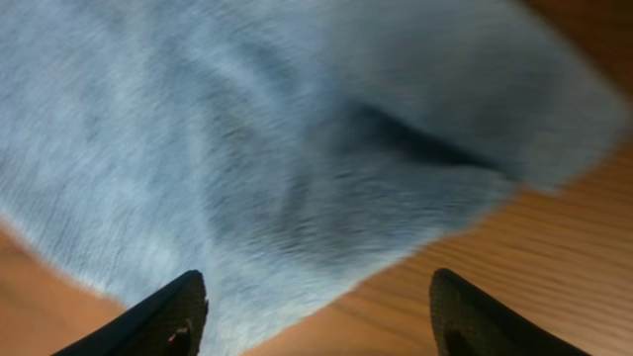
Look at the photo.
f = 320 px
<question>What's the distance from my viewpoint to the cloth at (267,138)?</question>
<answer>14.7 centimetres</answer>
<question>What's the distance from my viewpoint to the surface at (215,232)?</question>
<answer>16.7 centimetres</answer>
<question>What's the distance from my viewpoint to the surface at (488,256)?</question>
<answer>15.0 centimetres</answer>
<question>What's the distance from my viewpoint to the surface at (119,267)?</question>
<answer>18.3 centimetres</answer>
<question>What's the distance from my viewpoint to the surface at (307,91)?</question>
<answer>13.7 centimetres</answer>
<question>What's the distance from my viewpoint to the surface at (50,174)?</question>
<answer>16.9 centimetres</answer>
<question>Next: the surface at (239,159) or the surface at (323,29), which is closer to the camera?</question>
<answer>the surface at (323,29)</answer>
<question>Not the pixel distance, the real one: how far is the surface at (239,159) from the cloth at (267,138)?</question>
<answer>1.7 centimetres</answer>
